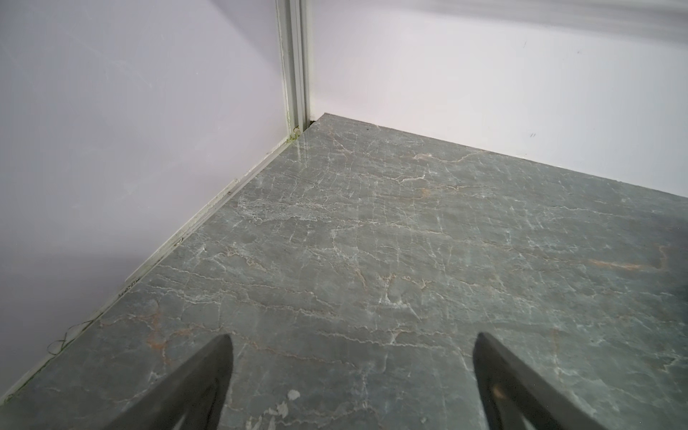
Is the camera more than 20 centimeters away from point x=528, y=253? Yes
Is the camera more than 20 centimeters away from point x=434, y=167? Yes
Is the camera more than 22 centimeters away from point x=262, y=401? No
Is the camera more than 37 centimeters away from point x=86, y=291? No
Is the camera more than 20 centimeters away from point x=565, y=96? Yes
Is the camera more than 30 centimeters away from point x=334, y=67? Yes
